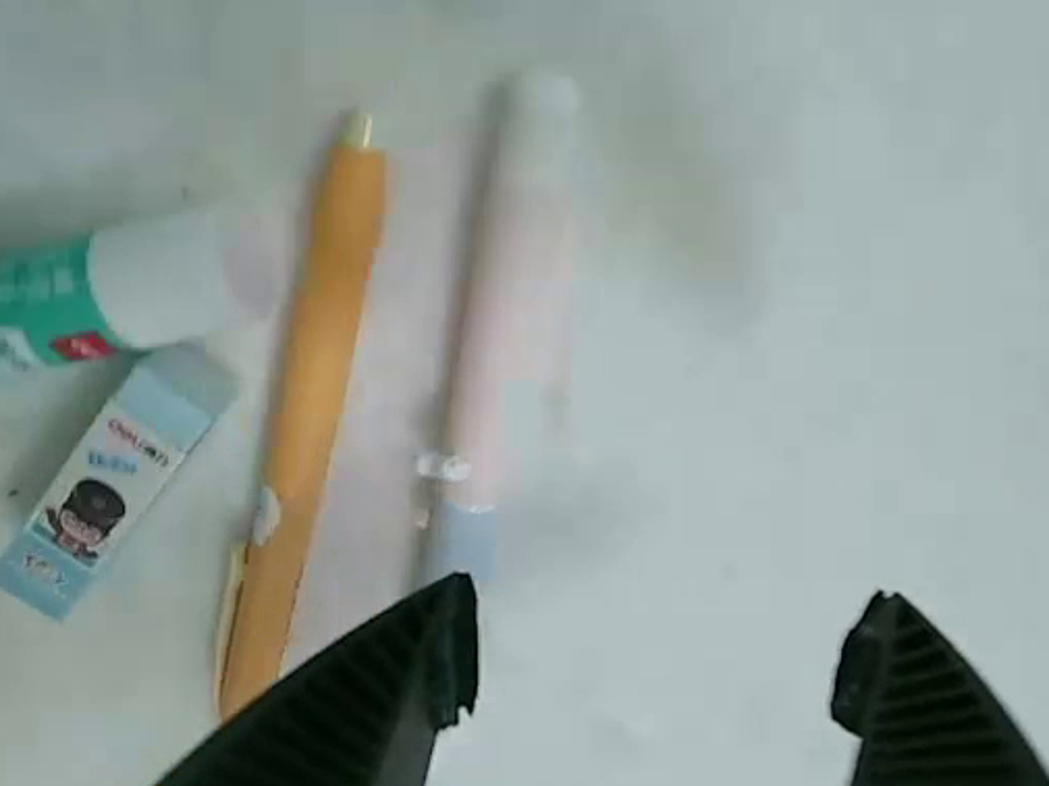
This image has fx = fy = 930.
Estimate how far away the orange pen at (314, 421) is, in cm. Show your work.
Actual span ≈ 1.4 cm
Edges: (268, 412), (342, 427)
Span in the image = sqrt((342 - 268)^2 + (427 - 412)^2) = 76 px
Distance from the camera = focal length * actual span / span in the image = 930 * 1.4 / 76 = 17.1 cm
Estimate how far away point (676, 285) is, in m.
0.159
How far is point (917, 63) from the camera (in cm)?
14.2
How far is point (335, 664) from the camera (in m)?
0.117
